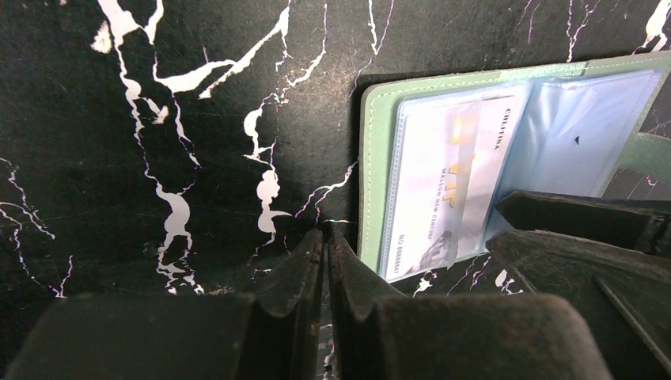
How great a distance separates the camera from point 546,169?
0.517ft

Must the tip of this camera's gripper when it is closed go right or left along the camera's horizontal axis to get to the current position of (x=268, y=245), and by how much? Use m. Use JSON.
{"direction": "left", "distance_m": 0.023}

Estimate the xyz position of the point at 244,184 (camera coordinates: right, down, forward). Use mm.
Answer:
(-31, -3, 125)

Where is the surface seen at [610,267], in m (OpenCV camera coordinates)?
(0.096, 0.025, 0.115)

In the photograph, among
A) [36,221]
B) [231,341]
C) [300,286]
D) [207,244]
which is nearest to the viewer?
[231,341]

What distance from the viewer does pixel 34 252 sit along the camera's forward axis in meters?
0.113

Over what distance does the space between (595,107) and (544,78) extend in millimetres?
33

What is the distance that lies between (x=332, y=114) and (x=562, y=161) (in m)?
0.115

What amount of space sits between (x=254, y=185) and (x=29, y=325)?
0.100 metres

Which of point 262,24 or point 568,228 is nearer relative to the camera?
point 262,24

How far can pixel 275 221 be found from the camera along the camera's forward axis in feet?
0.453

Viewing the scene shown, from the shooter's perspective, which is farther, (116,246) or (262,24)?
(116,246)

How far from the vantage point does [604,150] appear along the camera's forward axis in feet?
0.545

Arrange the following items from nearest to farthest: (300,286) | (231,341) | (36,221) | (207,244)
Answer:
(231,341), (300,286), (36,221), (207,244)

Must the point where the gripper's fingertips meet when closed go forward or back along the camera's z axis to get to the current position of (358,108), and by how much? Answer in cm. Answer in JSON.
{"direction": "back", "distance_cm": 2.7}

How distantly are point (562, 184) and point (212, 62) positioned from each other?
16.9 centimetres

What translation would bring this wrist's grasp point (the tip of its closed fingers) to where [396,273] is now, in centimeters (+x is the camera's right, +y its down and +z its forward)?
(3.5, 2.1, 1.7)

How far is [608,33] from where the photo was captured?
14.2 centimetres

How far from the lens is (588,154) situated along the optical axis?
16.3 centimetres

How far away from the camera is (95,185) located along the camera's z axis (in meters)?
0.107

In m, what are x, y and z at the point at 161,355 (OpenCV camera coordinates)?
(-0.015, 0.014, 0.030)

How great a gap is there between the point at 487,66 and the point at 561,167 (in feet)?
0.223

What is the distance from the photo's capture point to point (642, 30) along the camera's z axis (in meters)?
0.146

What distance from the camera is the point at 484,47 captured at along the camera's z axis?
0.126 meters

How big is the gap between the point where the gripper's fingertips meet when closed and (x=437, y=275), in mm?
86

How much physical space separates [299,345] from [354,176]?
0.260 feet
